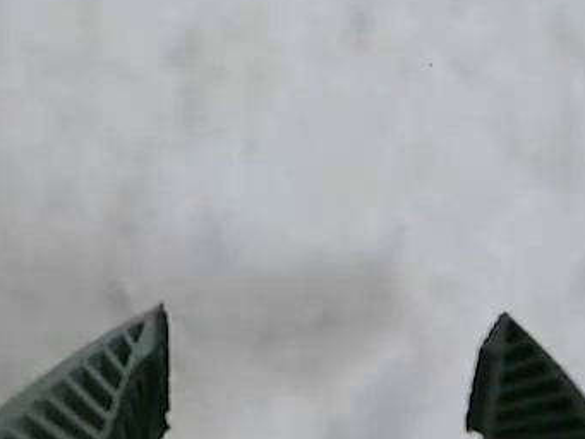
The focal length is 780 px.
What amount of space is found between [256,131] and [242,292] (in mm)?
27

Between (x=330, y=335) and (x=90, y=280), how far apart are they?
4.1cm

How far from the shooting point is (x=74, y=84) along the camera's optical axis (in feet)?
0.416

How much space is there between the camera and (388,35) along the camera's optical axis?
0.126 m

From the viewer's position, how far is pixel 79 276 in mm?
130

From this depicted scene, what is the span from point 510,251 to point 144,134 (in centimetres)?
6.2

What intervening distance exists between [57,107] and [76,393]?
0.169 ft

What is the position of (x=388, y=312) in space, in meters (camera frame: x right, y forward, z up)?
(0.015, 0.131, -0.015)

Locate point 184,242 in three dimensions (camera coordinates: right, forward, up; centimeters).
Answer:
(-1.8, 13.0, -0.4)

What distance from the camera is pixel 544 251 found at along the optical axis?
13.0 centimetres

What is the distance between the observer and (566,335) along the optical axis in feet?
0.433

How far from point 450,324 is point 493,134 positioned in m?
0.031

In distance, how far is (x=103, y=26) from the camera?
126 mm

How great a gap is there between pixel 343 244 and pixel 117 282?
3.8cm

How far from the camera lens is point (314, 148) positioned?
0.420 ft

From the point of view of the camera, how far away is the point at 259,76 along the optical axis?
0.416 feet

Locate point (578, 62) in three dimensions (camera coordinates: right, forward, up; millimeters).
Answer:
(44, 127, 24)

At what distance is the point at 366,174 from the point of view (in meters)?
0.129
